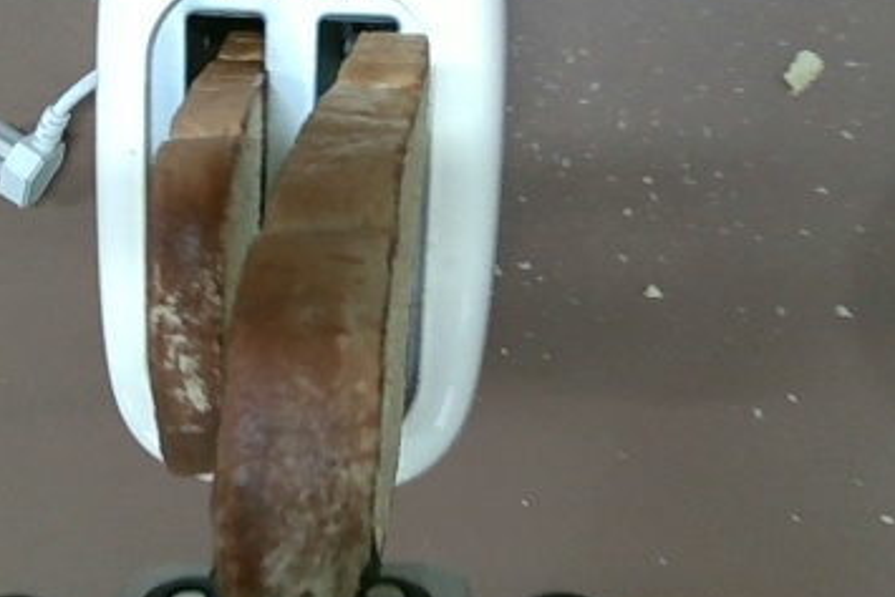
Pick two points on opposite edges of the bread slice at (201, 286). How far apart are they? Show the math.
Real size ≈ 11.7 cm
Opposite edges: (194, 473), (211, 65)
Size in pixels = √((211 − 194)² + (473 − 65)²) = 408 px
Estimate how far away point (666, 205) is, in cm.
45.5
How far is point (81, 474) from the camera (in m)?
0.51
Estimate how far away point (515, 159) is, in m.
0.46
